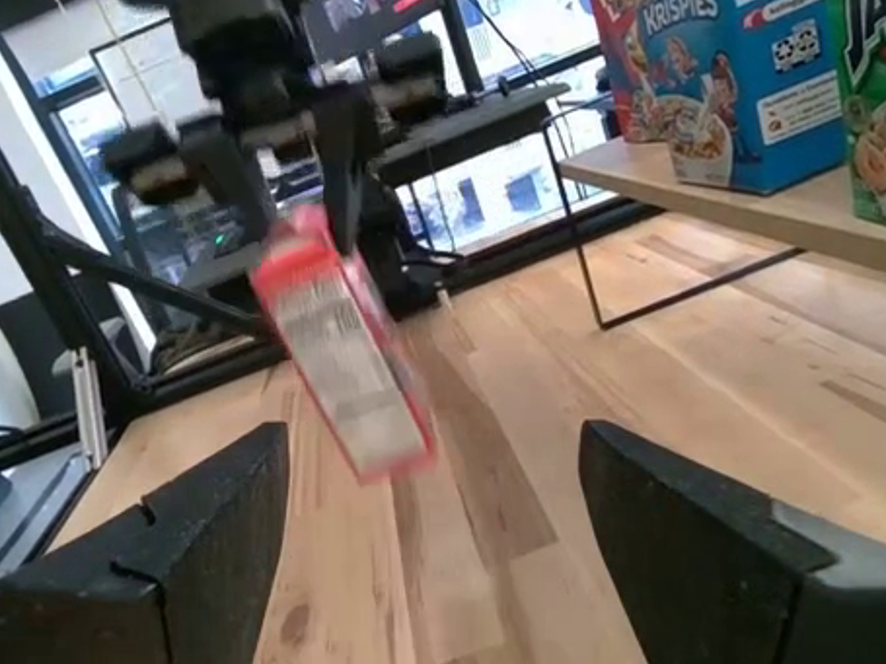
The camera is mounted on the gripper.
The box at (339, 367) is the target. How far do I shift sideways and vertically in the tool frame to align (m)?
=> left 0.03, down 0.06
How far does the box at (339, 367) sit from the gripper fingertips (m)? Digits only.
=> 0.18
